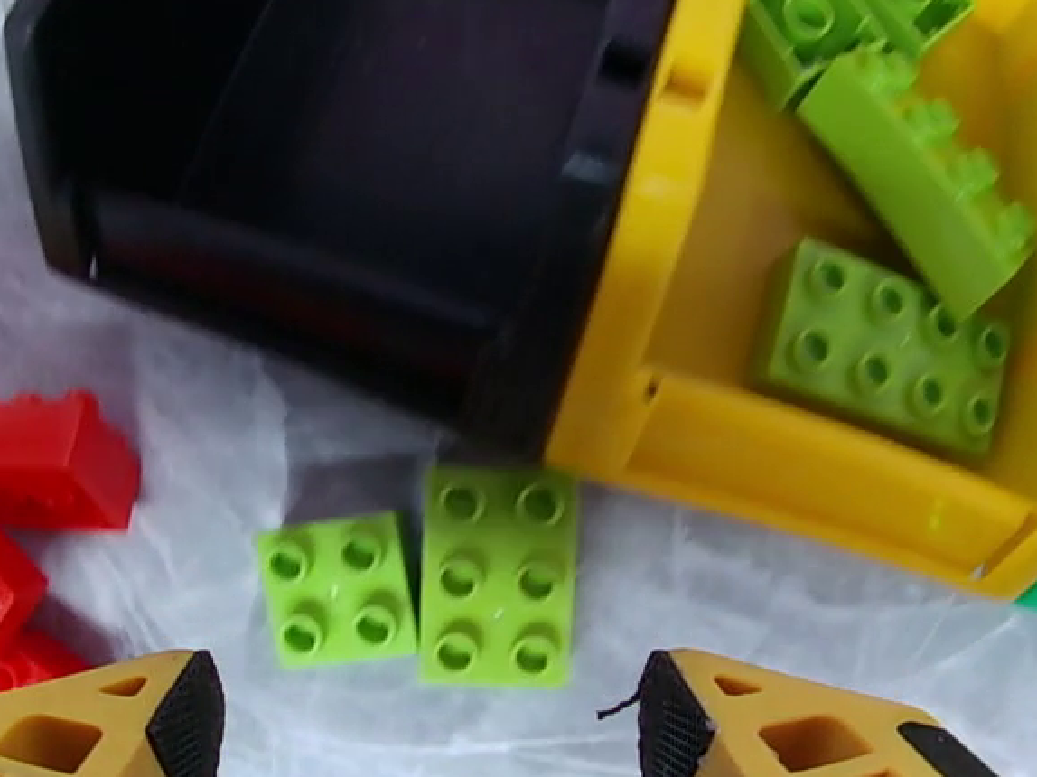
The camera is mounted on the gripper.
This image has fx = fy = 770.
Input: After a horizontal flip of the picture, would the green lego at (967, 241) sit further to the left or right than the light green studded plastic brick at (501, 530)? Format: JSON
Output: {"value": "left"}
Input: An arrow in the image starts at the light green studded plastic brick at (501, 530) and ends at the green lego at (967, 241). Ignoring vertical movement, which way does it point, left or right? Format: JSON
Output: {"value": "right"}
